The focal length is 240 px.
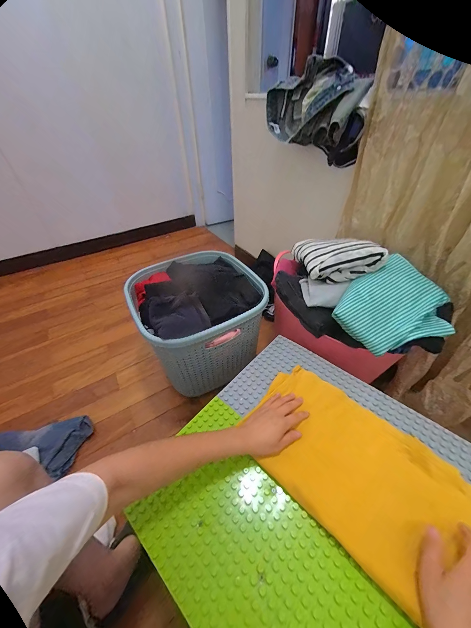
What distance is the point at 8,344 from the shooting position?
3.650 feet

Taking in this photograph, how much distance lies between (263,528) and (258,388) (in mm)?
249

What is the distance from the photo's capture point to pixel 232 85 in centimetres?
102.0

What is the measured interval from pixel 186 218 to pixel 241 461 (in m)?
1.774

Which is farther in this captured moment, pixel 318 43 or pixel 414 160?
pixel 318 43

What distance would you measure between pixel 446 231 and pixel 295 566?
0.716 meters

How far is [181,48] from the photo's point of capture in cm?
132.8

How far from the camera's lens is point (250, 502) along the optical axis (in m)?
0.412

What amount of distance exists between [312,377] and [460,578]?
1.127ft

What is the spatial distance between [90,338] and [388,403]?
117.5 cm

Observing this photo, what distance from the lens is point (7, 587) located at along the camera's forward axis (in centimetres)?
19.4

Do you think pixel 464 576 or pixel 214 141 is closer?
pixel 464 576

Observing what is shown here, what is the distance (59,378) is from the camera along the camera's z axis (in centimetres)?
93.9

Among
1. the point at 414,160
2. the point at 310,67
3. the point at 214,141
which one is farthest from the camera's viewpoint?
the point at 214,141

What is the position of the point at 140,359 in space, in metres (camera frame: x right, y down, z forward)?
(-0.401, 0.192, 1.016)

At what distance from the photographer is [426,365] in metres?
0.683

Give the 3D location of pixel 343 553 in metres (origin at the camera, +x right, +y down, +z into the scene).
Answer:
(0.162, 0.360, 0.362)

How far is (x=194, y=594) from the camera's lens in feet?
1.109

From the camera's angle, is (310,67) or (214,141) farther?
(214,141)

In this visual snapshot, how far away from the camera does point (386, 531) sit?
373mm

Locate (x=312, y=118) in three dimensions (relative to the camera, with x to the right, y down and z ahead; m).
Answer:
(0.226, -0.573, 0.706)

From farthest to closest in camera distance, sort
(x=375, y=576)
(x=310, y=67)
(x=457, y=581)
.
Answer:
1. (x=310, y=67)
2. (x=375, y=576)
3. (x=457, y=581)

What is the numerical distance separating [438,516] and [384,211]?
71.0 cm
